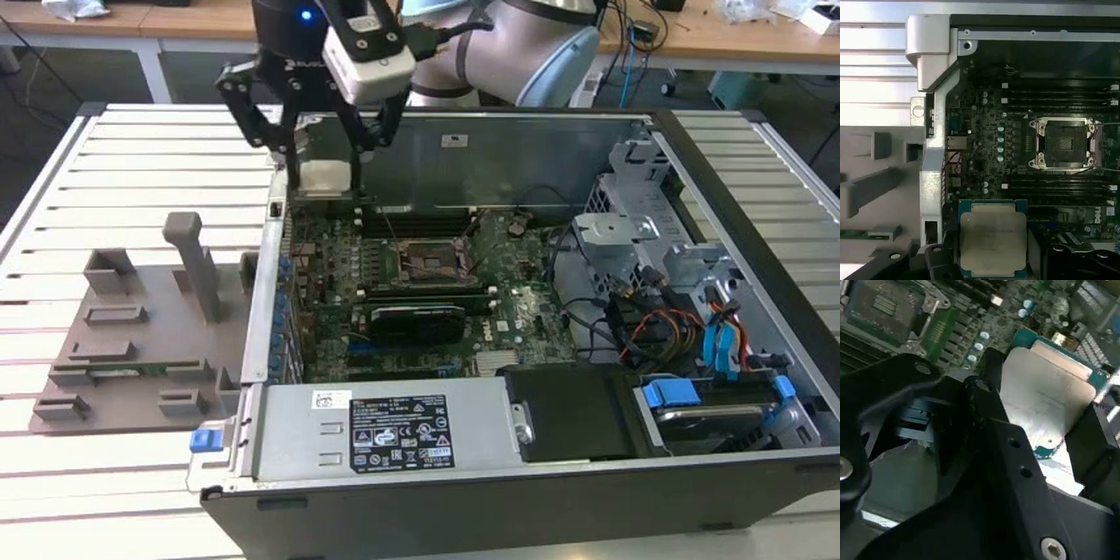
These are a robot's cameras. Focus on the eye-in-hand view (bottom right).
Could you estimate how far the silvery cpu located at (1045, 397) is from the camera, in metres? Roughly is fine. 0.14 m
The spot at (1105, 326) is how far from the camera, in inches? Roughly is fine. 8 in
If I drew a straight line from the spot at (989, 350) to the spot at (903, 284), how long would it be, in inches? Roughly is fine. 8 in
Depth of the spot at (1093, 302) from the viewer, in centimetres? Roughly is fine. 23 cm
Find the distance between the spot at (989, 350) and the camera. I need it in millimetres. 141 mm
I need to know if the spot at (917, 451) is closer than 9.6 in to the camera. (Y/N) N
